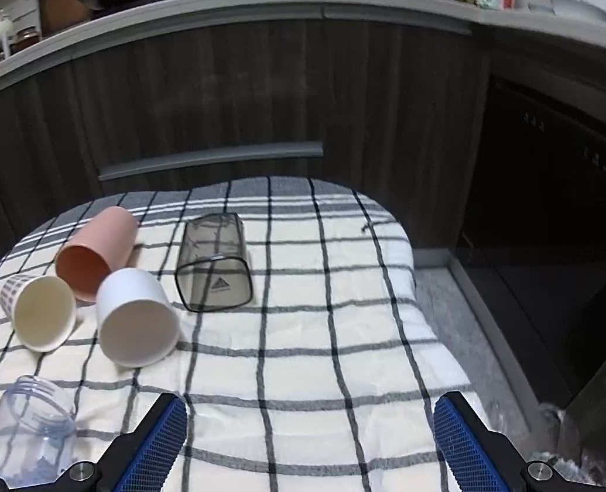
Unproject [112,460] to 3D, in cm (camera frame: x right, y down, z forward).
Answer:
(-4.8, 5.1, 6.8)

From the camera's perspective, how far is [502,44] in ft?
2.107

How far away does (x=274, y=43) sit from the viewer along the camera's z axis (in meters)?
0.711

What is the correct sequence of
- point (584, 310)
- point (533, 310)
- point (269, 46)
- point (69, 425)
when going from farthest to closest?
1. point (269, 46)
2. point (533, 310)
3. point (584, 310)
4. point (69, 425)

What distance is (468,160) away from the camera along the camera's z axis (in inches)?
34.98

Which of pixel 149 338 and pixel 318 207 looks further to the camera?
pixel 318 207

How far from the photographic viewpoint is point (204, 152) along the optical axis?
846 millimetres

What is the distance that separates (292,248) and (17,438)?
339mm

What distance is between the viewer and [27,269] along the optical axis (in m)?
0.395

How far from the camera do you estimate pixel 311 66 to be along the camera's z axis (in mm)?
750

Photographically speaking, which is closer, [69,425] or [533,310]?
[69,425]

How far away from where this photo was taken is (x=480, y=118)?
0.801 m

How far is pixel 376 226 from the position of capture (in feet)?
1.429

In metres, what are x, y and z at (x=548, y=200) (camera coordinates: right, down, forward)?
(0.475, -0.108, 0.584)

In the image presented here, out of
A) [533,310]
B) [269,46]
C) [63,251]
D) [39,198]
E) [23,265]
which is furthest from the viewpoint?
[39,198]

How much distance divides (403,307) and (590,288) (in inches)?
16.94

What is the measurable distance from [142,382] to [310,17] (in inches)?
30.03

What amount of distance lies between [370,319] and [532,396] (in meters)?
0.593

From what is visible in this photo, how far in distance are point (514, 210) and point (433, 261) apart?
41.1cm

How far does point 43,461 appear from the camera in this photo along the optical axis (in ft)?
0.601

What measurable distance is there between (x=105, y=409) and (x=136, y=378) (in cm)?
3.8

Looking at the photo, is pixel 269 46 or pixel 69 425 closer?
pixel 69 425

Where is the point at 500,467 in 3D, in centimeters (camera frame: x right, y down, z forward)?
(4.7, 5.0, 6.3)
